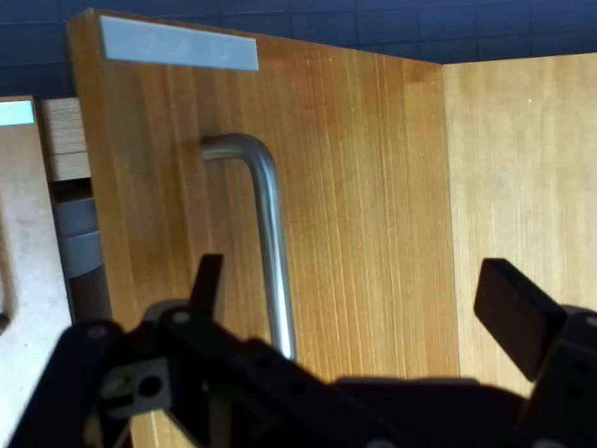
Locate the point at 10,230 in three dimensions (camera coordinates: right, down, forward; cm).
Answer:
(-18.9, 0.4, 29.9)

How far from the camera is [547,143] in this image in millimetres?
422

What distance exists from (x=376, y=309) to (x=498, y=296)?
151 mm

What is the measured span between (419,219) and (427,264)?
3.8 centimetres

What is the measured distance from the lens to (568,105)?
42.5 cm

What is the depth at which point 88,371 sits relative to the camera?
9.1 cm

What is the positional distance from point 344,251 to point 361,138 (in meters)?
0.070

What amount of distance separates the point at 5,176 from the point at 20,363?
0.126 meters

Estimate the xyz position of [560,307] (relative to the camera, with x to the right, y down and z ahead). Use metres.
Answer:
(0.070, 0.023, 0.133)

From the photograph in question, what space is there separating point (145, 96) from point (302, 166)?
0.313ft

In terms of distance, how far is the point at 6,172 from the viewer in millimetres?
296

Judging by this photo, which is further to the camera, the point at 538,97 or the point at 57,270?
the point at 538,97

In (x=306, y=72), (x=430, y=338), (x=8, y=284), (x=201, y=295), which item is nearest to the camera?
(x=201, y=295)

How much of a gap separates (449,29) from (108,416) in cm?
74.2

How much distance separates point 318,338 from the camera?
0.247m

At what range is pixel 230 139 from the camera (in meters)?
0.178

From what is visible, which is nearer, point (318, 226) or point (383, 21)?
point (318, 226)

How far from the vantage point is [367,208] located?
291 millimetres

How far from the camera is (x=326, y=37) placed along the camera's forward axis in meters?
0.663

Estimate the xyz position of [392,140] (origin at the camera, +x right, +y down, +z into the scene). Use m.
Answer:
(0.062, -0.056, 0.319)

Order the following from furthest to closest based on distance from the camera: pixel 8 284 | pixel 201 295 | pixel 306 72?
pixel 8 284
pixel 306 72
pixel 201 295

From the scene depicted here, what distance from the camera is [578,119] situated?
16.89 inches

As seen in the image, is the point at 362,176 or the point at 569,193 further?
the point at 569,193
